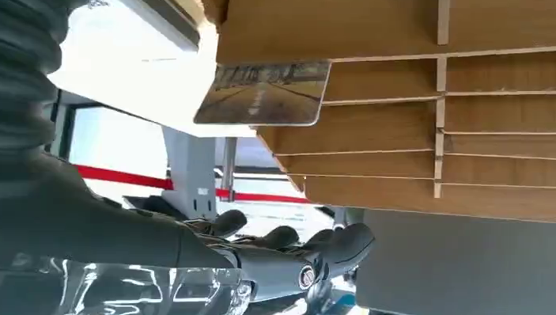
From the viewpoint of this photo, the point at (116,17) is 9 in away.
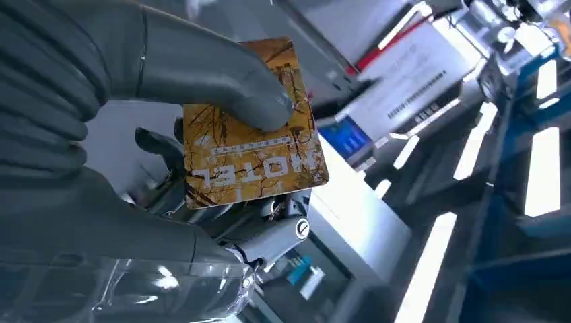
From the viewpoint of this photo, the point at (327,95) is 55 in away.
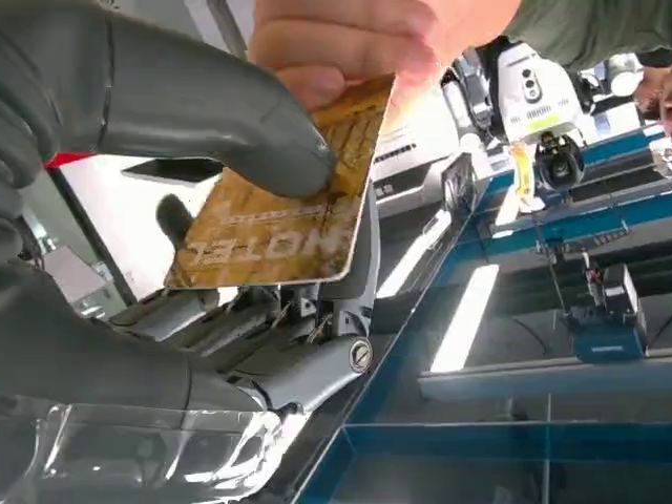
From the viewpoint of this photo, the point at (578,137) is 72 in away.
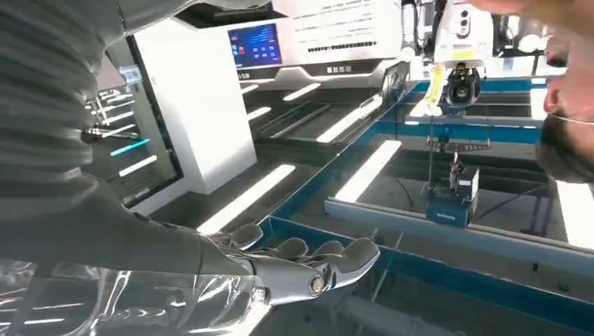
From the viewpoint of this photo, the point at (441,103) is 73 in away.
